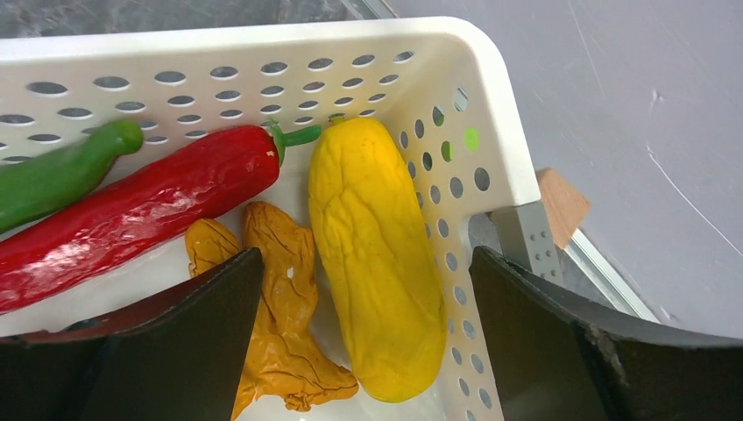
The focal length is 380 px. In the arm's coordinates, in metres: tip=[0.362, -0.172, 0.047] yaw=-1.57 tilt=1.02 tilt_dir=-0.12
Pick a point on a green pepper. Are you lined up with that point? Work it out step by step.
Green pepper: at (53, 176)
Where the gripper would land if lowered vertically: (365, 254)
Offset right in the picture ≈ -0.111 m
Offset up in the picture ≈ 0.026 m
Picture right, in the arm's axes = (cos(yaw), sin(yaw)) = (cos(-1.57), sin(-1.57)) = (0.001, -1.000)
Picture up, in the arm's axes = (-sin(yaw), cos(yaw)) = (1.000, 0.001)
Move = offset right × picture right + offset up × picture up = -0.111 × (0.001, -1.000) + 0.026 × (1.000, 0.001) = (0.026, 0.111) m
Goal = tip + move = (0.362, -0.172) + (0.026, 0.111) = (0.388, -0.061) m
Distance to move = √(0.026² + 0.111²) = 0.114 m
Lined up (within 0.02 m)? 0.114 ≥ 0.02, so no
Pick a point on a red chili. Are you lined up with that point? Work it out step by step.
Red chili: at (131, 219)
Where the gripper would land if lowered vertically: (365, 254)
Offset right in the picture ≈ -0.088 m
Offset up in the picture ≈ 0.012 m
Picture right, in the arm's axes = (cos(yaw), sin(yaw)) = (cos(-1.57), sin(-1.57)) = (0.001, -1.000)
Picture up, in the arm's axes = (-sin(yaw), cos(yaw)) = (1.000, 0.001)
Move = offset right × picture right + offset up × picture up = -0.088 × (0.001, -1.000) + 0.012 × (1.000, 0.001) = (0.012, 0.088) m
Goal = tip + move = (0.362, -0.172) + (0.012, 0.088) = (0.374, -0.084) m
Distance to move = √(0.012² + 0.088²) = 0.089 m
Lined up (within 0.02 m)? 0.089 ≥ 0.02, so no
